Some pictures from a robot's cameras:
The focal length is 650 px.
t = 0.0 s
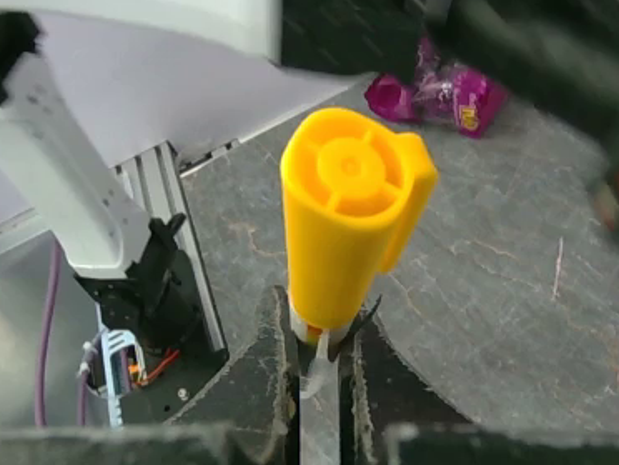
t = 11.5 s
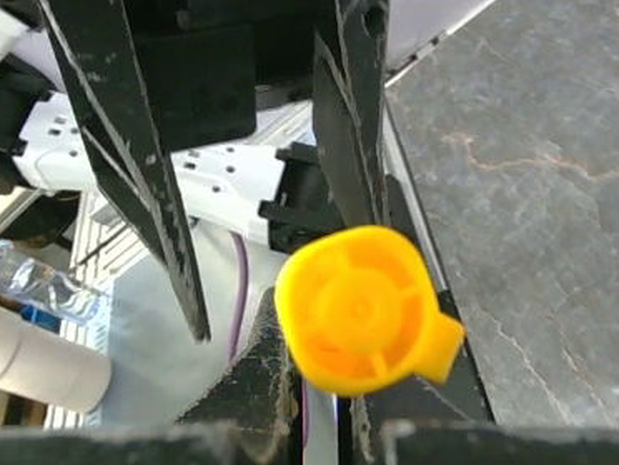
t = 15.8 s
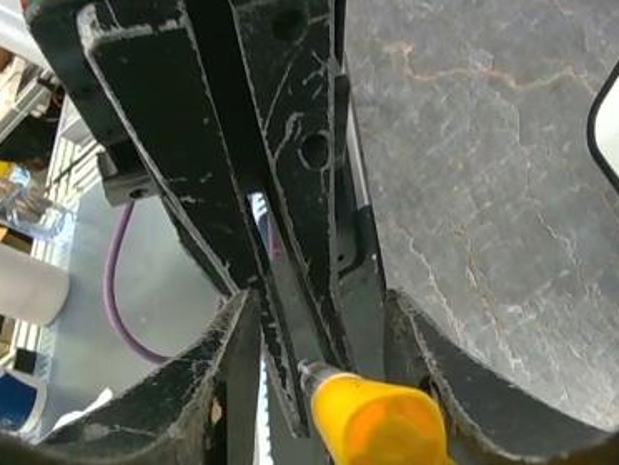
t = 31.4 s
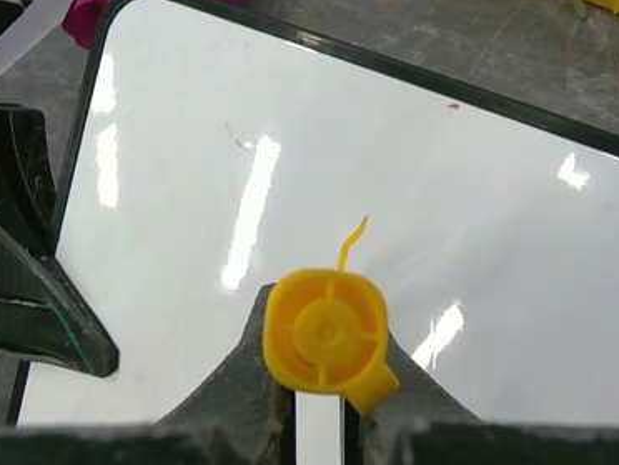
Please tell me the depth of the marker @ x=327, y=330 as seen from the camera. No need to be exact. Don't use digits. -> Eighty-four millimetres
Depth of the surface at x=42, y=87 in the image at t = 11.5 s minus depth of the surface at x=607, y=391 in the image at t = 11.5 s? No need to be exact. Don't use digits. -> Ninety-seven millimetres
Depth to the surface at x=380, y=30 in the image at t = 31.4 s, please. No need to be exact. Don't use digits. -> Four hundred eighty-eight millimetres
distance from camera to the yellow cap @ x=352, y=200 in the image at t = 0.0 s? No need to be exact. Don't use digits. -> Sixty-nine millimetres
